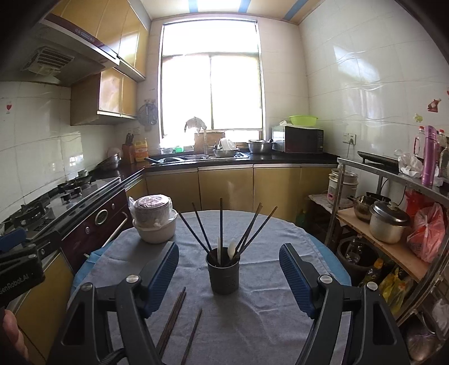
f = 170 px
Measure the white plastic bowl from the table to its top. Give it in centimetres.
8.7 cm
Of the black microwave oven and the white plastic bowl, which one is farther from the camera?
the black microwave oven
